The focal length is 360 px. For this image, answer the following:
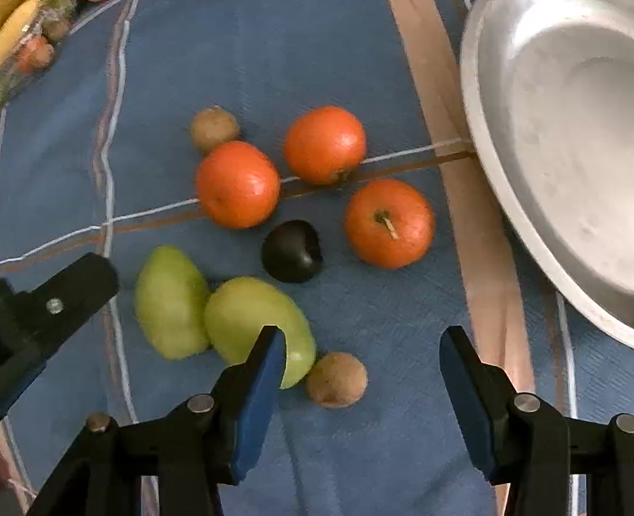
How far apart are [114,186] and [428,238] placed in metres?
0.189

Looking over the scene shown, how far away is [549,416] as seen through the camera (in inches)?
2.48

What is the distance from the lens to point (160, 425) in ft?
0.234

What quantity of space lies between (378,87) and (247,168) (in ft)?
0.262

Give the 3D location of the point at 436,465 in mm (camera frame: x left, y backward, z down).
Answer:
(-54, -145, 100)

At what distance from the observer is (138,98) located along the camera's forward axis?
0.205 m

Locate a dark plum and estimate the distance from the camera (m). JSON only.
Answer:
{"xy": [292, 250], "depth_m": 0.152}

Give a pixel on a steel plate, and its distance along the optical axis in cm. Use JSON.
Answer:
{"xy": [538, 33], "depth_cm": 14.9}

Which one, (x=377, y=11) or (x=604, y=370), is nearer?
(x=604, y=370)

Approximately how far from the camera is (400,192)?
5.43 inches

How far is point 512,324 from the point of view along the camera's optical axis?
145 millimetres

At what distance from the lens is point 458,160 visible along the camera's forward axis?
15.6cm

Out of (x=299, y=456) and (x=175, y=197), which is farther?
(x=175, y=197)

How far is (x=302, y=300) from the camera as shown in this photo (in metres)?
0.167

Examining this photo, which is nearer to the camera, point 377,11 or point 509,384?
point 509,384

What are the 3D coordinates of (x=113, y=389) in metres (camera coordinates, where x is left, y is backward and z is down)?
(0.128, -0.188, 0.081)

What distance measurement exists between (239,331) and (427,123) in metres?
0.128

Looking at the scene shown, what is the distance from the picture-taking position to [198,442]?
6.6 cm

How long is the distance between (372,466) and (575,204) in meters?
0.162
